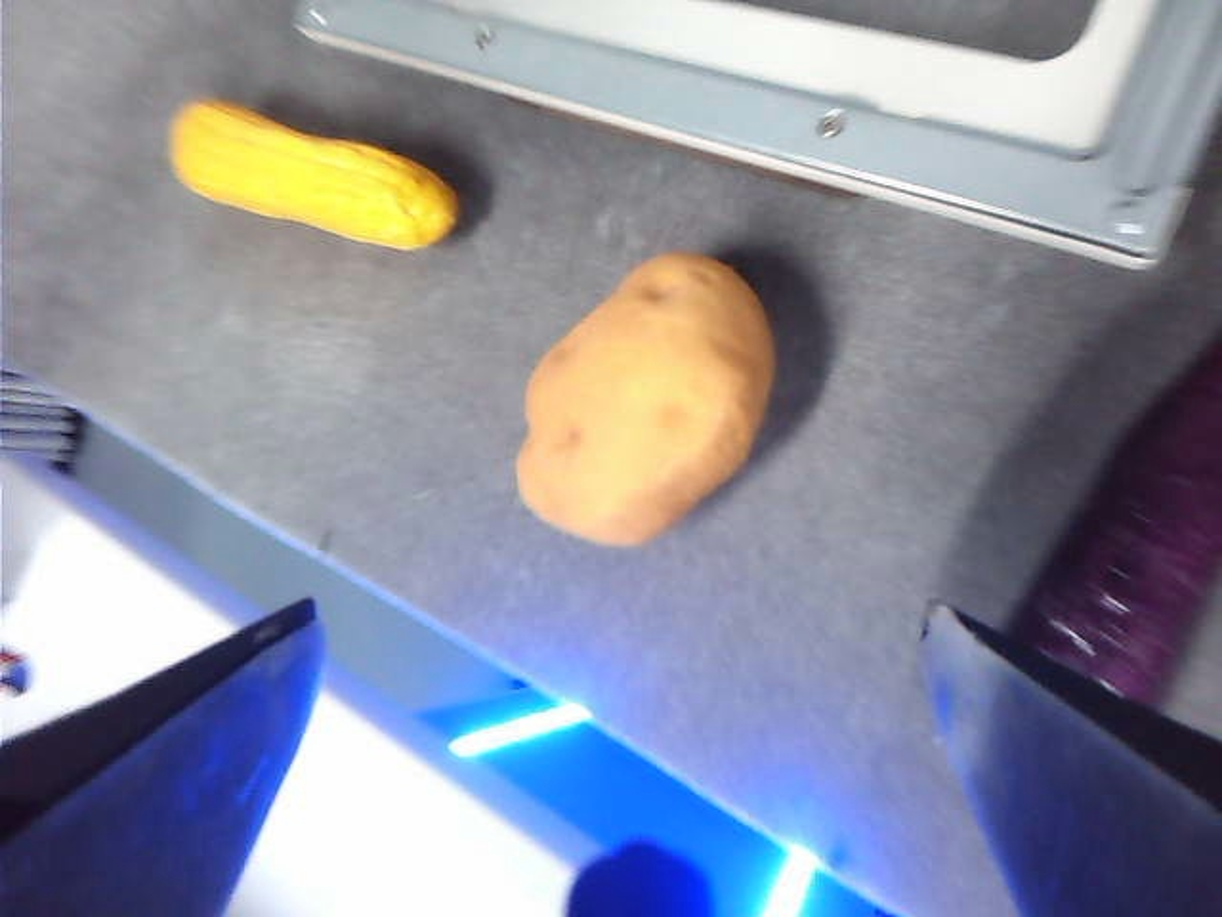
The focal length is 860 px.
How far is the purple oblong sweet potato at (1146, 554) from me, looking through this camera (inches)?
Maybe 7.9 in.
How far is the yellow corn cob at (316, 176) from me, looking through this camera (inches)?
Maybe 12.4 in.
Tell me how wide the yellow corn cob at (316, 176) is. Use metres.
I'd estimate 0.033 m.
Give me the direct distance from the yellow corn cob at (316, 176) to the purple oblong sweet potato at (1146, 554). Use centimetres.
~28.9 cm
